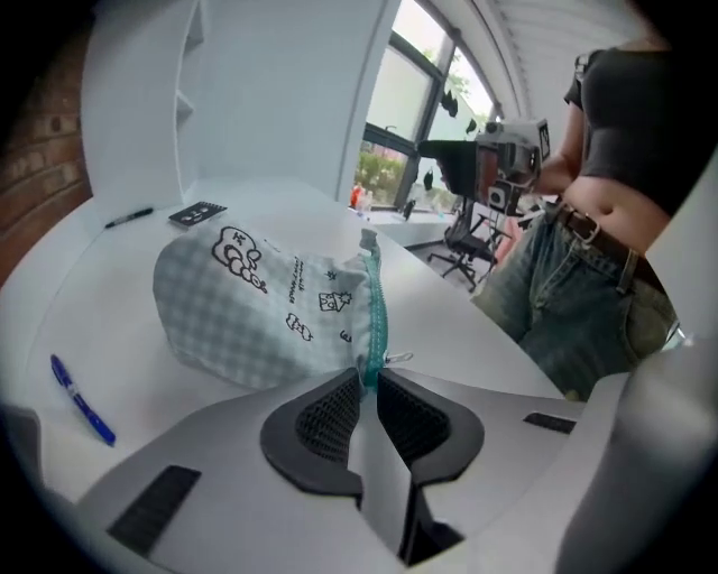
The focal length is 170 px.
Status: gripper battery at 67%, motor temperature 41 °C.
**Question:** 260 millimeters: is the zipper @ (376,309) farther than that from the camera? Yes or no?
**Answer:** no

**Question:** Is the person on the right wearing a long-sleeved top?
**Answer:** No, the top has short sleeves.

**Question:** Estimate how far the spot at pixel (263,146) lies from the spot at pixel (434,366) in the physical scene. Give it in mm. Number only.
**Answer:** 957

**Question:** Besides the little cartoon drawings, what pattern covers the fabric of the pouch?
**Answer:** A gingham check

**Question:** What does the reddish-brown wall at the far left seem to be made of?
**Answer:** It seems to be made of bricks.

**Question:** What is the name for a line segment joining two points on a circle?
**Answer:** It is called a chord.

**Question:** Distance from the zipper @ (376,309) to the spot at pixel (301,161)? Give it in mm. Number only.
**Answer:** 938

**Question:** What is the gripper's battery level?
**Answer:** 67%

